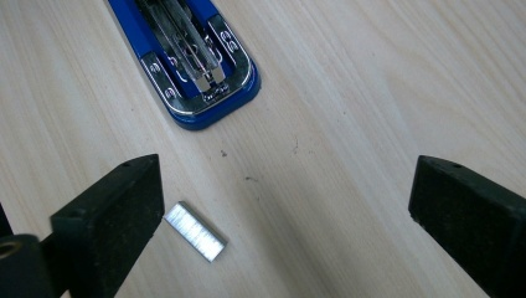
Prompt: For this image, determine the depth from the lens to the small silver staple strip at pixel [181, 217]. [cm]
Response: 14.8

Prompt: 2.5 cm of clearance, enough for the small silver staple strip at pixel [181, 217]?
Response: Yep

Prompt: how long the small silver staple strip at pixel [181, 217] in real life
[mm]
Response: 34

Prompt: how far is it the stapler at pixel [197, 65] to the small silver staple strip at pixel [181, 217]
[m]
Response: 0.083

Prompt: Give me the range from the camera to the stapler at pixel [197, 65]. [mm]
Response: 143

